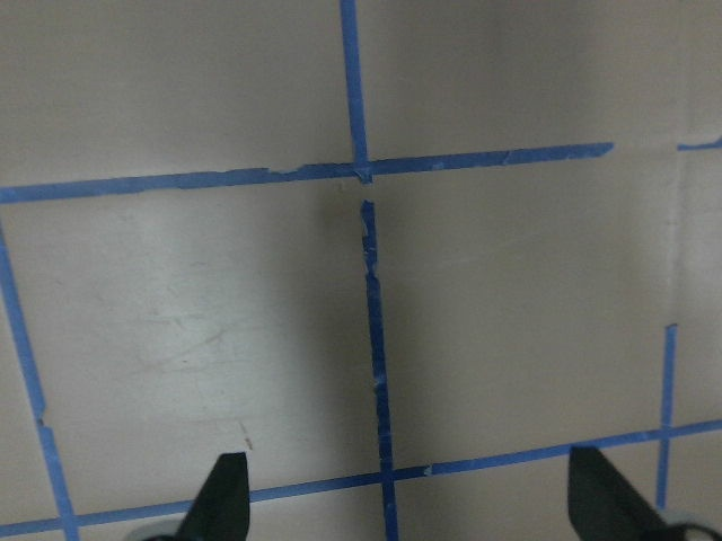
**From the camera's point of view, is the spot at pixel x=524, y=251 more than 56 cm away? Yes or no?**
no

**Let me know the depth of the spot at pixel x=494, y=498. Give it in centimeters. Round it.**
42

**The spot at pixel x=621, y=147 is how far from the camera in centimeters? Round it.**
37

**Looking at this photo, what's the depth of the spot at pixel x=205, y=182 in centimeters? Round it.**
36

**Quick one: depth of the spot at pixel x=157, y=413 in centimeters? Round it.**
39

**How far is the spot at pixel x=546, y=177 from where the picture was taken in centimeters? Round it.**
37

